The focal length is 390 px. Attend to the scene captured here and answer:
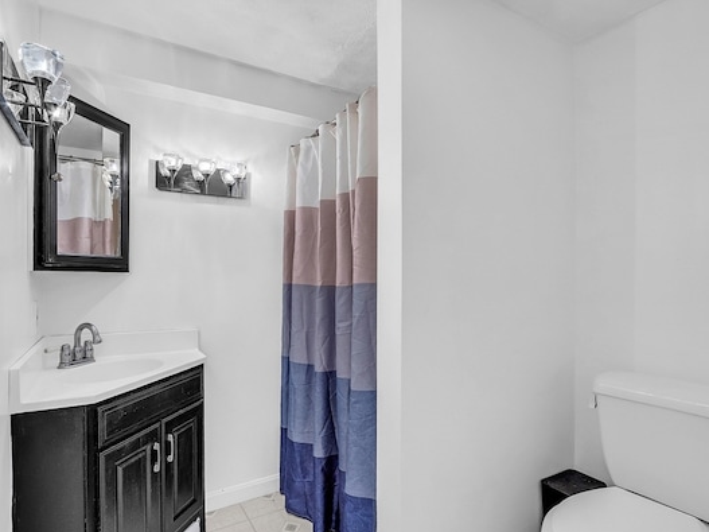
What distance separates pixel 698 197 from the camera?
1.64m

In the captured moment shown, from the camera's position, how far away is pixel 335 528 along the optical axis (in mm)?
2002

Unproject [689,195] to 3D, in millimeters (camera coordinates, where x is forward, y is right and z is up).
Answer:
(1659, 1341, 282)

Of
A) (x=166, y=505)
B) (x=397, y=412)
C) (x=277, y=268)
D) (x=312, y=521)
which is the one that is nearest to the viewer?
(x=397, y=412)

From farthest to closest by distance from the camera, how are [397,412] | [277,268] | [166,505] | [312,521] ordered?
[277,268]
[312,521]
[166,505]
[397,412]

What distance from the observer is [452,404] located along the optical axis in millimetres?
1537

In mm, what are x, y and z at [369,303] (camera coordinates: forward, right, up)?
(1689, 59, -161)

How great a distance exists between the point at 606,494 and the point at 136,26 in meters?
2.92

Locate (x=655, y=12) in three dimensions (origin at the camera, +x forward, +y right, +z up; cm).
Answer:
(174, 127, 107)

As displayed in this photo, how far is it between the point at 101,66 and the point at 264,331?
5.46 feet

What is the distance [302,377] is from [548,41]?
2.08 metres

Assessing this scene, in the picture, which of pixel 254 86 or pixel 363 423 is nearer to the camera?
pixel 363 423

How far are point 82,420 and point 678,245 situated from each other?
2.38 meters

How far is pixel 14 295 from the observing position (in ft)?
4.05

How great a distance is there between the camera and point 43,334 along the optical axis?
181 cm

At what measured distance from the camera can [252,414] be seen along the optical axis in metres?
2.39

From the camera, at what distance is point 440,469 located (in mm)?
1495

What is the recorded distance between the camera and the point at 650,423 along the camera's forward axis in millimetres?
1528

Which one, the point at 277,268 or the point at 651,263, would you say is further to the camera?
the point at 277,268

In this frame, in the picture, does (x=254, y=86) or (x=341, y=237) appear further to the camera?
(x=254, y=86)

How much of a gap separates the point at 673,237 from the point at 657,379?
579 millimetres

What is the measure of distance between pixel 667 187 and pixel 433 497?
5.17 ft

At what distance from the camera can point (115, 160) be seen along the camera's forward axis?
1.92 metres
